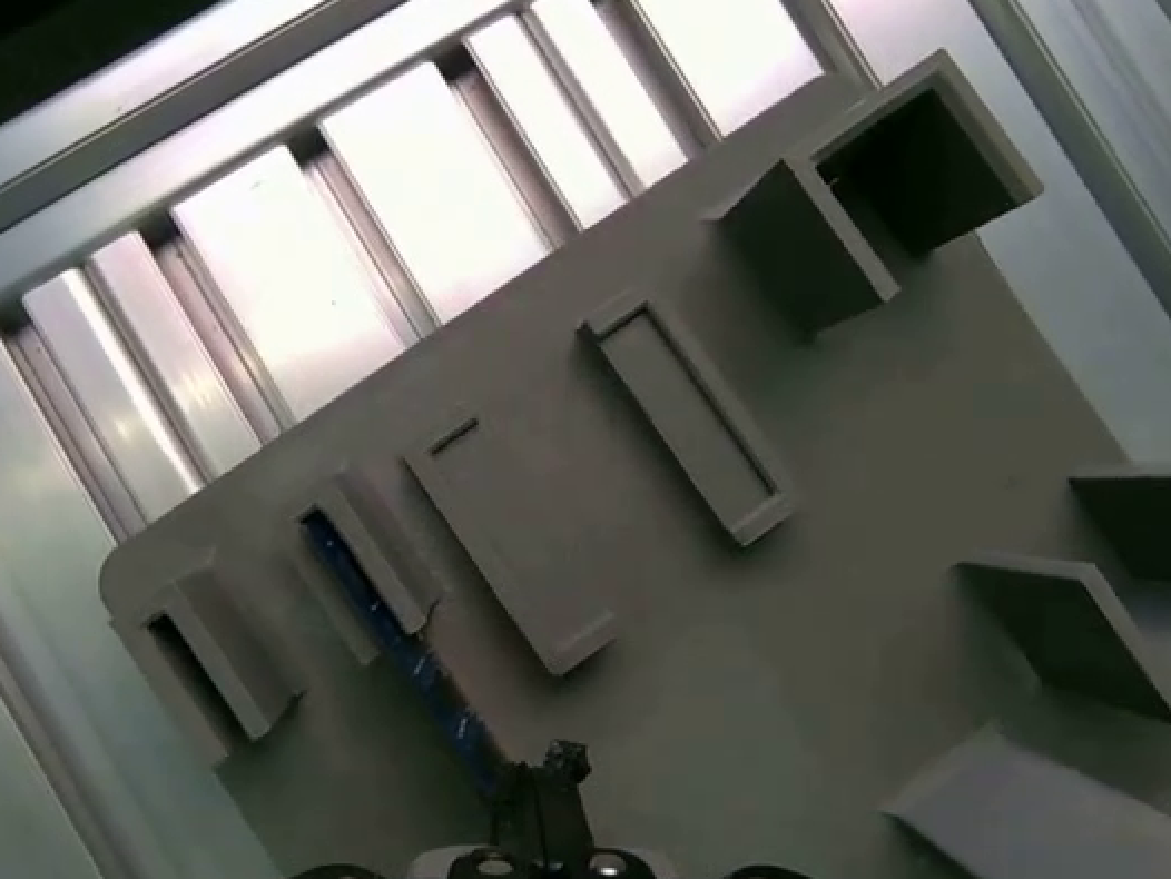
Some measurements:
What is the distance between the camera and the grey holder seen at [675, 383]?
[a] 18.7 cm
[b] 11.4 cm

[a]

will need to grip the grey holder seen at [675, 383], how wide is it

1.9 cm

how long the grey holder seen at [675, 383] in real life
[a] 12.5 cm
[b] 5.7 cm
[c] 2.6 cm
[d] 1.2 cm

[b]

